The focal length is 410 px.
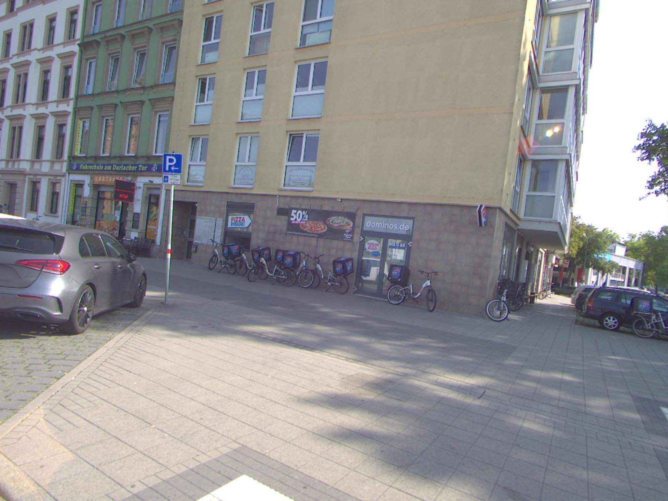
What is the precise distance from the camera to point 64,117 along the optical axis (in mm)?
25628

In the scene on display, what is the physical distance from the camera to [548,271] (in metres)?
34.6

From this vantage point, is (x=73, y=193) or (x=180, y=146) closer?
(x=180, y=146)

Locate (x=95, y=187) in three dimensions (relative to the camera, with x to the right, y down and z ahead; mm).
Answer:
(-13474, -3399, 23649)

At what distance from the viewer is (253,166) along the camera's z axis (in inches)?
686

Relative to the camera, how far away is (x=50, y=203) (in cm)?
2620

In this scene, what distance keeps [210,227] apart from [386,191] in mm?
8506

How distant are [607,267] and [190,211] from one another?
196 feet

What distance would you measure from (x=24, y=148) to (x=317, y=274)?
24.6 m

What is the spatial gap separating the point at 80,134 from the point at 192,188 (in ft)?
36.3

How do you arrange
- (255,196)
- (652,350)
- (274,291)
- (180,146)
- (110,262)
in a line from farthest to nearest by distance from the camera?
(180,146)
(255,196)
(274,291)
(652,350)
(110,262)

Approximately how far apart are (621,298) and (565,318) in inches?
89.5

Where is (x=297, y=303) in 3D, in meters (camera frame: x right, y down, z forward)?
(-0.99, 1.38, 11.08)

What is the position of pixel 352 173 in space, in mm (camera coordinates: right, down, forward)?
(695, -2661, 14814)

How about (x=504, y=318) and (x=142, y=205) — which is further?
(x=142, y=205)

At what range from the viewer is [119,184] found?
2048 cm

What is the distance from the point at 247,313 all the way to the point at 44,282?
4478 mm

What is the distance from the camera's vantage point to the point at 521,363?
7.06 metres

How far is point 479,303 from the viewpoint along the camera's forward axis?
12387 millimetres

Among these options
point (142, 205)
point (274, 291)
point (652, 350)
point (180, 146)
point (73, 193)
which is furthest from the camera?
point (73, 193)

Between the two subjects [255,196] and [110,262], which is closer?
[110,262]

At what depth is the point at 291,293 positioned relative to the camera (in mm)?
12991

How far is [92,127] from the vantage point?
2393cm
